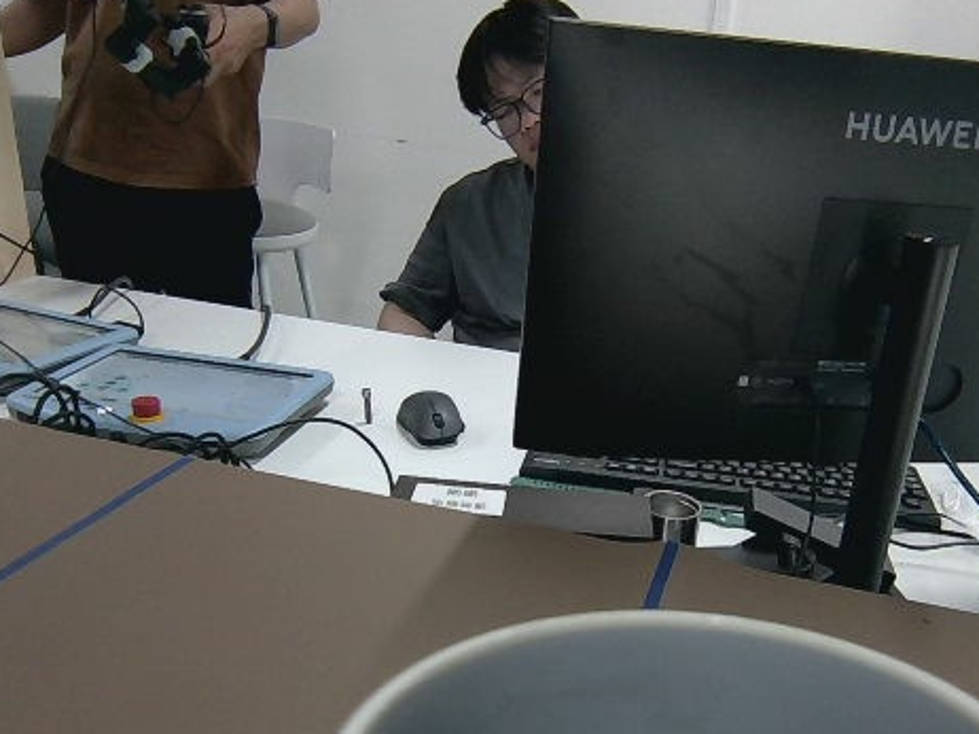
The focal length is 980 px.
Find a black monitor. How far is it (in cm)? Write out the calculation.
Position in the image: (736, 187)
Edge pixels: (854, 458), (894, 53)
Apparent size = sqrt((894 - 854)^2 + (458 - 53)^2) = 407 px
Real size: about 31.2 cm
Distance = focal length * real size / apparent size = 980 * 31.2 / 407 = 75.1 cm
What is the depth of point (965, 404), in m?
0.825
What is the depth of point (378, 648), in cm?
58.9
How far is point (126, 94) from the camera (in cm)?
172.9
